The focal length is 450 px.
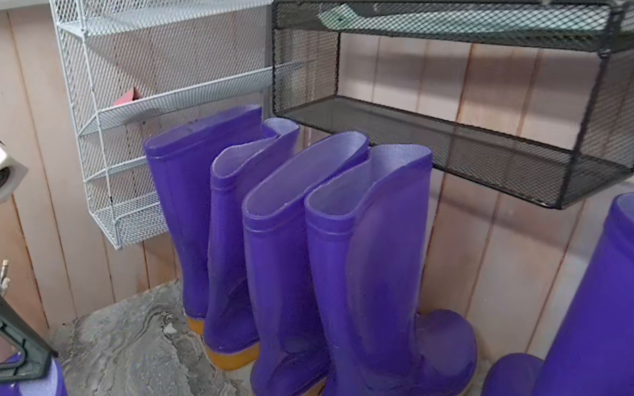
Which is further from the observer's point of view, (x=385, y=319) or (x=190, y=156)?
(x=190, y=156)

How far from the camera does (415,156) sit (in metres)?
0.439

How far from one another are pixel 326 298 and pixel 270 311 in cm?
6.1

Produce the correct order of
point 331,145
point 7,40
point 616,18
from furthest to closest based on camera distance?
point 7,40 > point 331,145 > point 616,18

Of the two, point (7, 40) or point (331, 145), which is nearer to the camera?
point (331, 145)

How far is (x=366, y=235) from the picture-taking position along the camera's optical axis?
0.381 meters

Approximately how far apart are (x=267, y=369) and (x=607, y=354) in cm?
27.1

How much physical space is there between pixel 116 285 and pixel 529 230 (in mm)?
586

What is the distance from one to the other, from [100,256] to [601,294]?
61.6cm

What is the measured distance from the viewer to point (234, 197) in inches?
16.93

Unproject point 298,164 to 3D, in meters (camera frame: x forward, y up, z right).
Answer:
(0.423, 0.028, -0.021)

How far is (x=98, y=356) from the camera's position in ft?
1.824

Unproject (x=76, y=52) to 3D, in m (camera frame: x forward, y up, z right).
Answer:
(0.536, 0.181, -0.306)

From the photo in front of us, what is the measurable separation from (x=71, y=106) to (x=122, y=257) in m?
0.266

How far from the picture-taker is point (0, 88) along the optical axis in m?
0.506

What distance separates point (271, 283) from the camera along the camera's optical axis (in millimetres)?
396

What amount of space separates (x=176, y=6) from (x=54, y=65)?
18.2 centimetres

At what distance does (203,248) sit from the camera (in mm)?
538

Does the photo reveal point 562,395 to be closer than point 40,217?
Yes

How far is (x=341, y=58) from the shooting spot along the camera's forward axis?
724 mm

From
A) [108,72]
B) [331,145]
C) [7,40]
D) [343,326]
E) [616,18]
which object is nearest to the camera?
[616,18]

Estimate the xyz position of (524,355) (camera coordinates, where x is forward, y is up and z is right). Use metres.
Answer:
(0.567, -0.158, 0.207)

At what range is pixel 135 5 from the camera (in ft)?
1.646
